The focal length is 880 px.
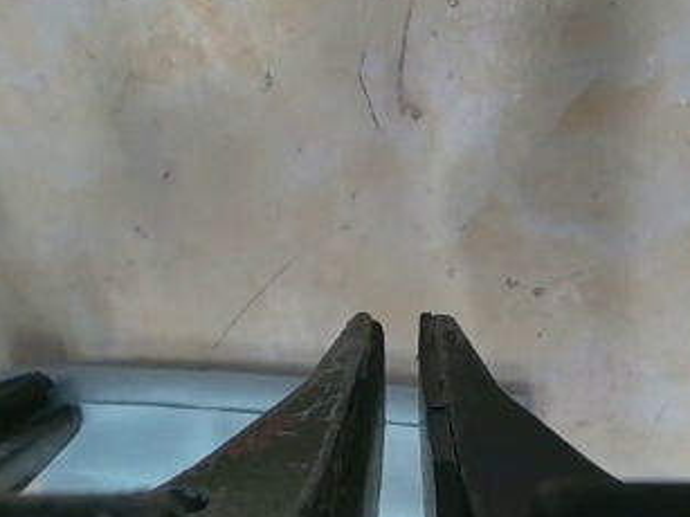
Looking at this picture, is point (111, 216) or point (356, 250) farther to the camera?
point (111, 216)

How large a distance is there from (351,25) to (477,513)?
12.0cm

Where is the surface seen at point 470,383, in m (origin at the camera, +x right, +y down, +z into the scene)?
(0.016, 0.015, 0.109)

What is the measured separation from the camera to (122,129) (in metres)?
0.196

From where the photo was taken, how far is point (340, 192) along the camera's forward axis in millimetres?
183

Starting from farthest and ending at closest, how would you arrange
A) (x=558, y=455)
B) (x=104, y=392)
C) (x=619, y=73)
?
(x=104, y=392) > (x=619, y=73) > (x=558, y=455)

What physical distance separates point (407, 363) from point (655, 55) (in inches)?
3.29

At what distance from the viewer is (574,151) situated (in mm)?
161

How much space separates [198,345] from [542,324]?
0.082 meters

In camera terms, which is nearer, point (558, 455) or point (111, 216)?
point (558, 455)

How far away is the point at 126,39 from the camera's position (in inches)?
7.36

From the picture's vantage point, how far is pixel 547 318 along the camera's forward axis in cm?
17.6

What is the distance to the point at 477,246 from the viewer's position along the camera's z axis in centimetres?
17.6

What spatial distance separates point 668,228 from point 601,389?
0.125 feet

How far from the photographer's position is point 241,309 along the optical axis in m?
0.204

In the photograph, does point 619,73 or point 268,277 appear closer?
point 619,73

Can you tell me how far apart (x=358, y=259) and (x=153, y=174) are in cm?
5.0

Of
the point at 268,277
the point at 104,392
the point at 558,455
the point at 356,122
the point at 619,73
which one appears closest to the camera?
the point at 558,455

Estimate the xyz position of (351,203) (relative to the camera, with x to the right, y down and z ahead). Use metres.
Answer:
(0.002, -0.011, 0.182)

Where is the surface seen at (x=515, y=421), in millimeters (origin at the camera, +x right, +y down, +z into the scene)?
(19, 18, 96)

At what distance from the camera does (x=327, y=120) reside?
177mm

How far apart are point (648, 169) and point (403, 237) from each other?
51 millimetres

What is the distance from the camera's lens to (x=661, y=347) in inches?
6.68
